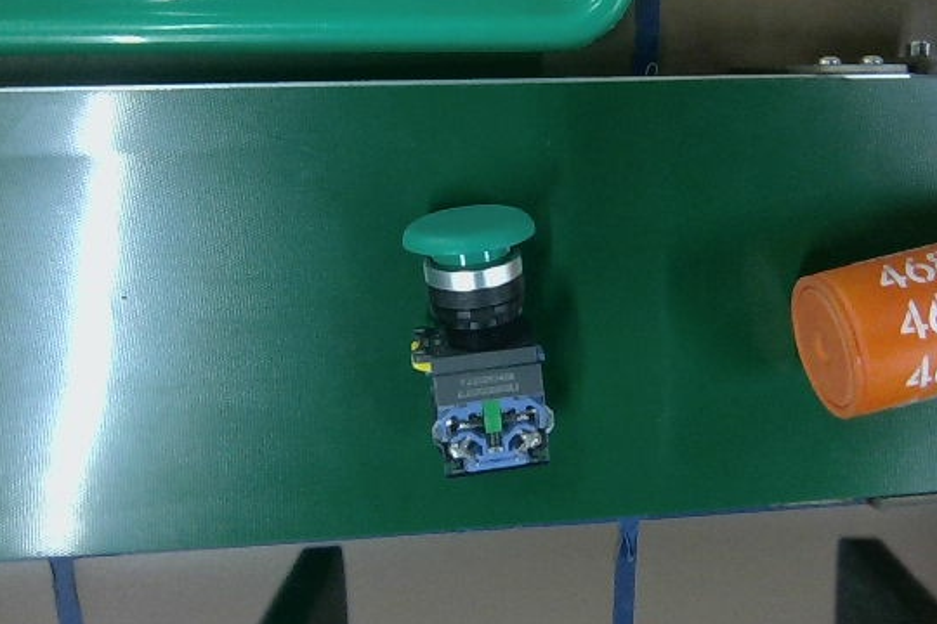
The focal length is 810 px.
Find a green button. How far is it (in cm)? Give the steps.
Pixel: (474, 234)
Edges: (405, 235), (531, 235)
Span in the image = 531 - 405 = 126 px
Actual span: about 3.7 cm
Distance = focal length * actual span / span in the image = 810 * 3.7 / 126 = 23.8 cm
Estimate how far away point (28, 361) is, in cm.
24.9
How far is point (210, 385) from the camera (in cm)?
25.7
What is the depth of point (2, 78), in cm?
28.6
